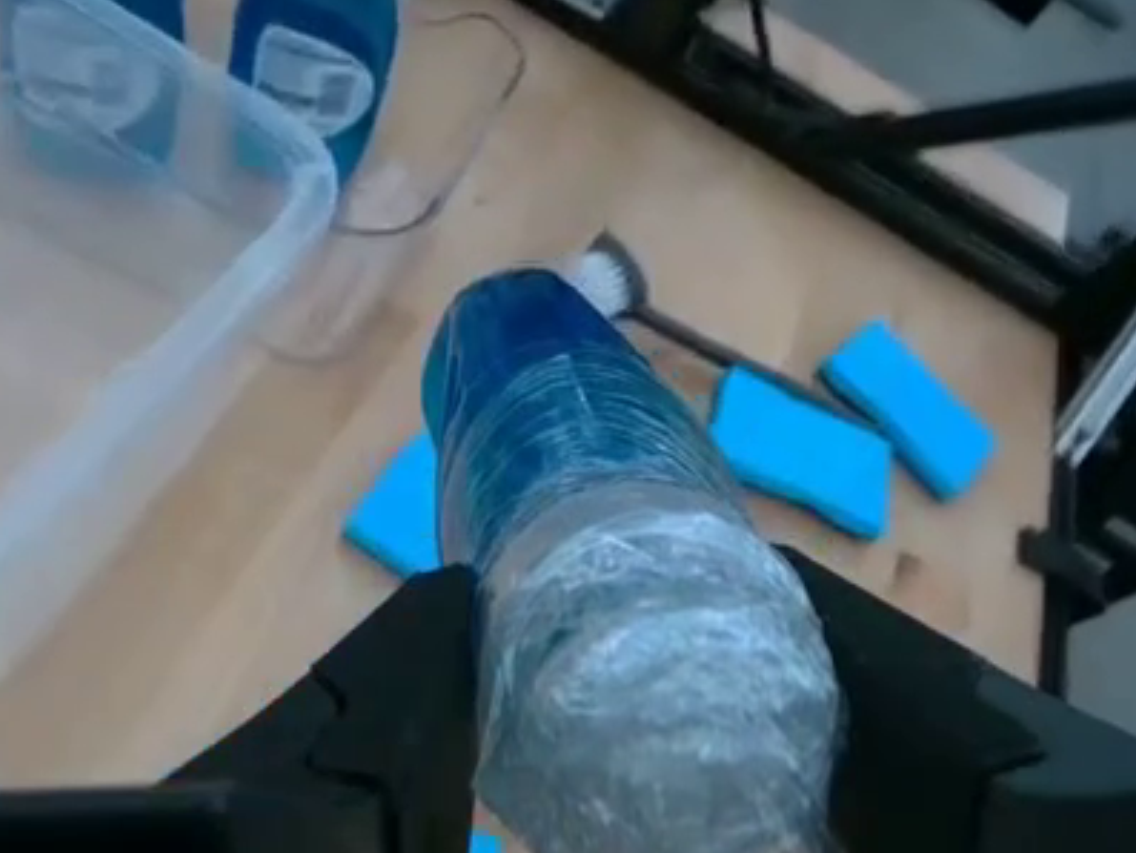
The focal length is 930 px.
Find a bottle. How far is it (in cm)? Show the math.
Pixel: (319, 1)
Endpoints: (236, 27), (396, 45)
Apparent size = √((396 - 236)² + (45 - 27)²) = 161 px
True size ≈ 7.0 cm
Distance from the camera = focal length × true size / apparent size = 930 × 7.0 / 161 = 40.4 cm
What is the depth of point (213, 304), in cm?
25.7
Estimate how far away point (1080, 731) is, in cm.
6.3
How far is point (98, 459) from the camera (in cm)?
22.2
